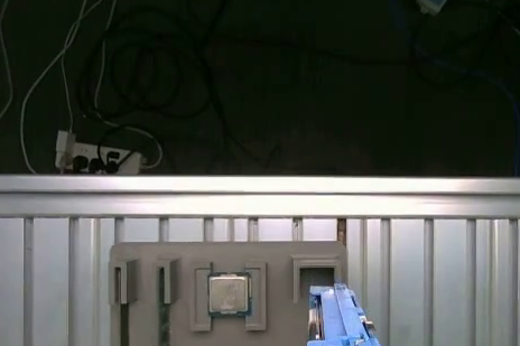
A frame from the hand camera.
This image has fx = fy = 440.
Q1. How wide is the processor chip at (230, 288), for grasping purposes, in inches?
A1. 1.3 in

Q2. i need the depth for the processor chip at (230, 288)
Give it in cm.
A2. 37.7 cm

